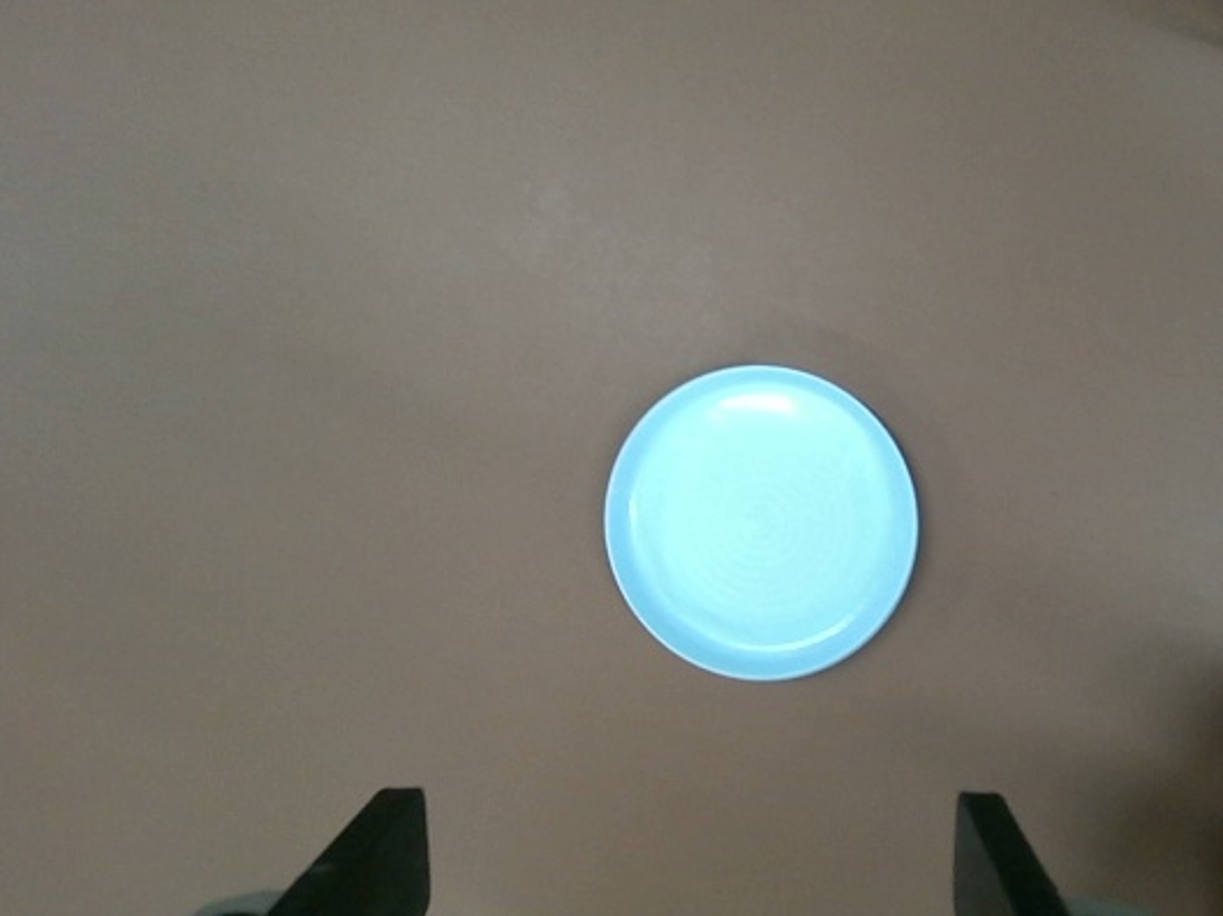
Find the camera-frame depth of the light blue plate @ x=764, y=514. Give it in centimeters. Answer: roughly 54.4 centimeters
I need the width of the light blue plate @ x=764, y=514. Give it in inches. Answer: roughly 7.3 inches
